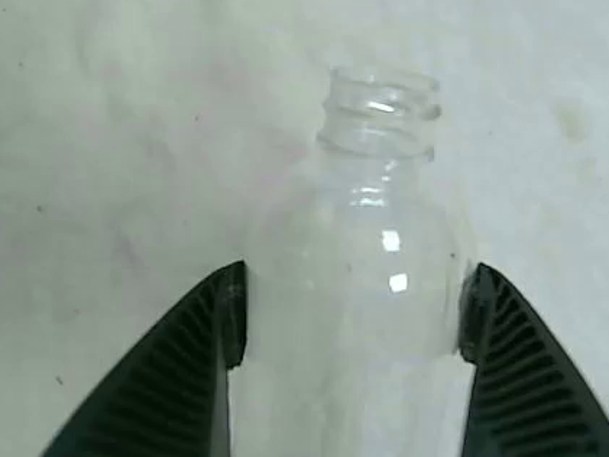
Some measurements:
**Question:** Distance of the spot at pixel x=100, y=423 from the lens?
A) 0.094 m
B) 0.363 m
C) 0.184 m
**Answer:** A) 0.094 m

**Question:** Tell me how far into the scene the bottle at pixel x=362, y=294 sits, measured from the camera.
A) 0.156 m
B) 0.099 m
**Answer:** A) 0.156 m

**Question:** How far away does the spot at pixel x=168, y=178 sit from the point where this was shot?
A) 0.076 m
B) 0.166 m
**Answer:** B) 0.166 m

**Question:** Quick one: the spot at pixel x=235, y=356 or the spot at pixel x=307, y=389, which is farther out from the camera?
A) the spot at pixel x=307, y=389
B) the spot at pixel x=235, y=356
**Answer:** A) the spot at pixel x=307, y=389

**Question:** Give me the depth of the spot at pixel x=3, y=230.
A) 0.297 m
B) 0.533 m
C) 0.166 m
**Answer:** C) 0.166 m

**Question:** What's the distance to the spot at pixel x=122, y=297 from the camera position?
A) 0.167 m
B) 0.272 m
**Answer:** A) 0.167 m

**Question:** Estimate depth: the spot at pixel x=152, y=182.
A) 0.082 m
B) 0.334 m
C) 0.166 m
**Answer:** C) 0.166 m

